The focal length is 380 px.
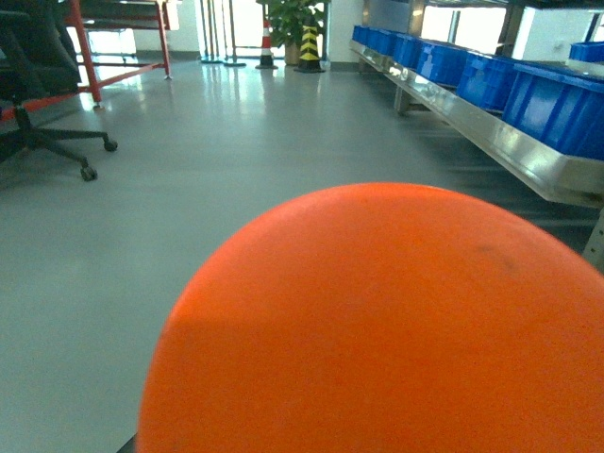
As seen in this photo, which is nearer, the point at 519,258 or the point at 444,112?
the point at 519,258

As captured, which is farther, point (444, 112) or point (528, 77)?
point (444, 112)

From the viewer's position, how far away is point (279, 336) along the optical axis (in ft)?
0.230

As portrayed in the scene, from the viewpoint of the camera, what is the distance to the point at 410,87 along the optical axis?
6.265 feet

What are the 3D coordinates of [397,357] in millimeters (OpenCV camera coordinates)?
(16, 21, 66)

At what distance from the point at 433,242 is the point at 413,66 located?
221.8cm

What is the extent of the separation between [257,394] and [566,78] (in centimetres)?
108.4

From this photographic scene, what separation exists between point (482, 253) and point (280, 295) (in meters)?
0.044

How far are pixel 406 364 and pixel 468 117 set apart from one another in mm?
1384

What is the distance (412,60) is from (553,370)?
7.346ft

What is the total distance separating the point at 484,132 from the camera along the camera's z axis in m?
1.162

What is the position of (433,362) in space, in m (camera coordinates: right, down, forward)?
(0.022, 0.022, 0.065)

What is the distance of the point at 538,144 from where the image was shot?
2.988 feet

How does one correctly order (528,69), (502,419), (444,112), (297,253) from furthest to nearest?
(444,112)
(528,69)
(297,253)
(502,419)

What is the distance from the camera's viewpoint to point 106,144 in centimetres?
189.1

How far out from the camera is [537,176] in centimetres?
91.0

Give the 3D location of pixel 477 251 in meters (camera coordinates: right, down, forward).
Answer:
(0.036, 0.004, 0.080)

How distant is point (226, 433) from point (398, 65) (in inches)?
93.39

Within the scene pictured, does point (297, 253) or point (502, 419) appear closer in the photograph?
point (502, 419)

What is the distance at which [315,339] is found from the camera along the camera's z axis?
0.069 metres

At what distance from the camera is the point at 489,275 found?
0.251 ft

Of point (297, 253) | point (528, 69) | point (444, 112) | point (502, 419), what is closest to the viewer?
point (502, 419)

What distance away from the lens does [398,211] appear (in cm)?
8.8
